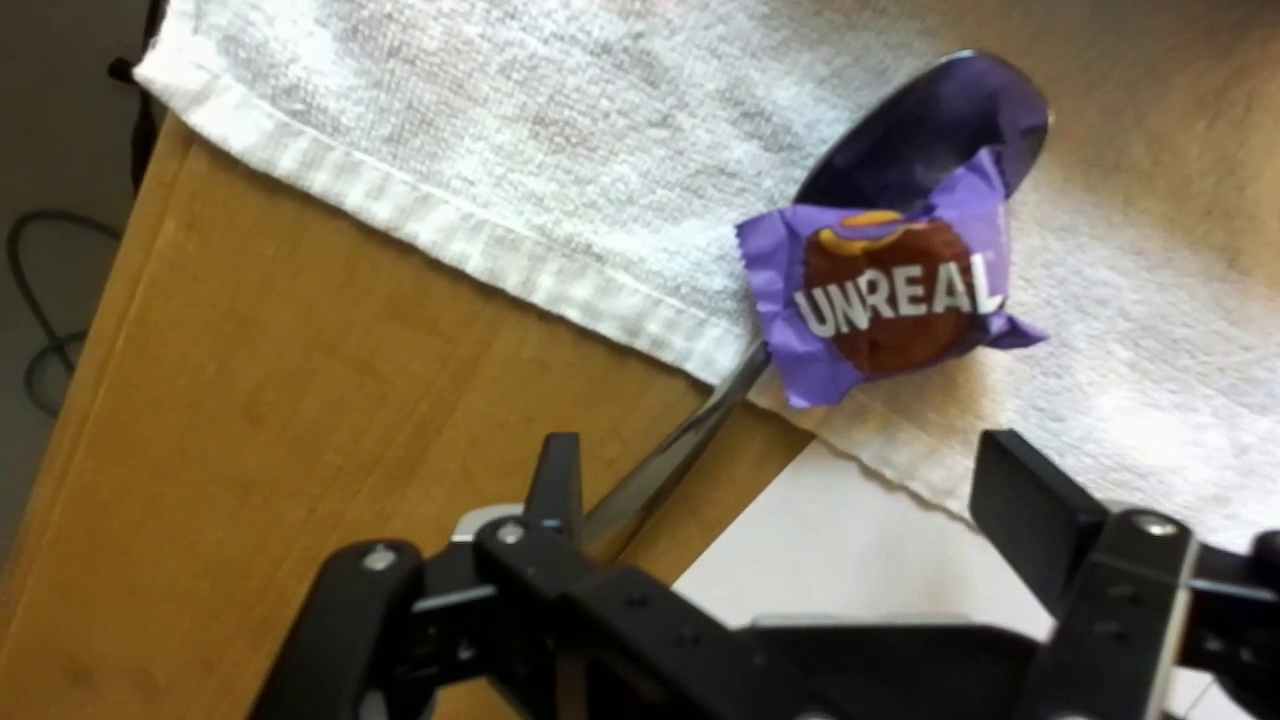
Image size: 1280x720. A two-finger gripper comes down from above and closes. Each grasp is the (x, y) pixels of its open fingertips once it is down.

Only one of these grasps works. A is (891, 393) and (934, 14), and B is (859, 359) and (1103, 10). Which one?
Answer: A

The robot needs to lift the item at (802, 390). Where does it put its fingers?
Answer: [[702, 301], [1097, 142]]

